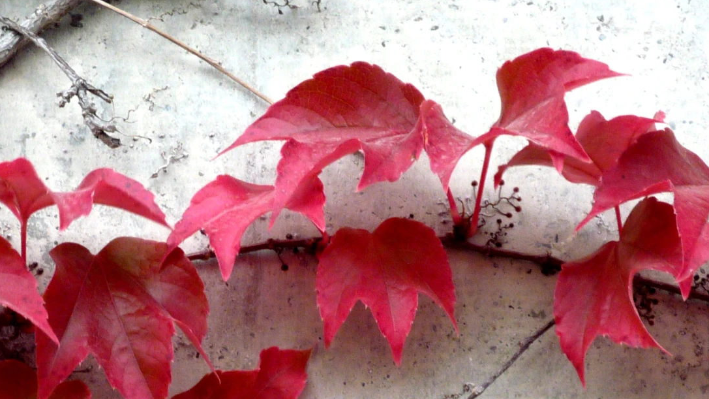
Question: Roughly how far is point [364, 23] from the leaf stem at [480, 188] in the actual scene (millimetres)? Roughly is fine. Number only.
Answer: 139

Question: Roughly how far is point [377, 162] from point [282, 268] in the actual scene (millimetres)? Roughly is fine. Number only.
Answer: 114

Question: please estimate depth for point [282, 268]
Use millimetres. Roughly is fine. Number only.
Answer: 790

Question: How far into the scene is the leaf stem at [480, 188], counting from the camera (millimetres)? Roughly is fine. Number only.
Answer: 748

